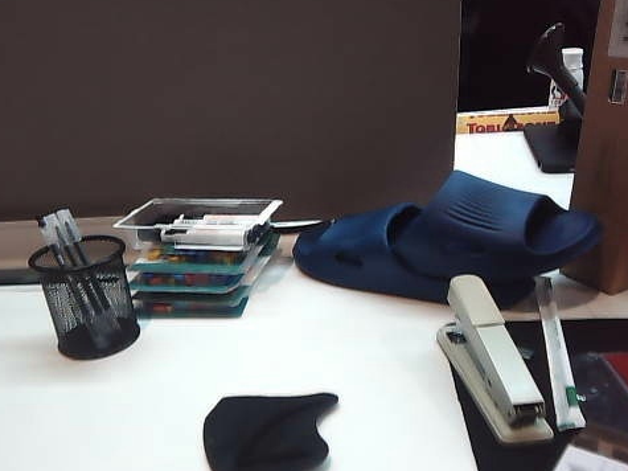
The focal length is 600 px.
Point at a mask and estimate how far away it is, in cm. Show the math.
Location: (266, 446)
Opposite edges: (205, 452), (328, 448)
Size in pixels = sqrt((328 - 205)^2 + (452 - 448)^2) = 123 px
Physical size: about 9.3 cm
Distance from the camera = focal length * physical size / size in pixels = 600 * 9.3 / 123 = 45.4 cm
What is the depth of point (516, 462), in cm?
40.9
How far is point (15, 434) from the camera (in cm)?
49.8
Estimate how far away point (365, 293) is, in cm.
66.0
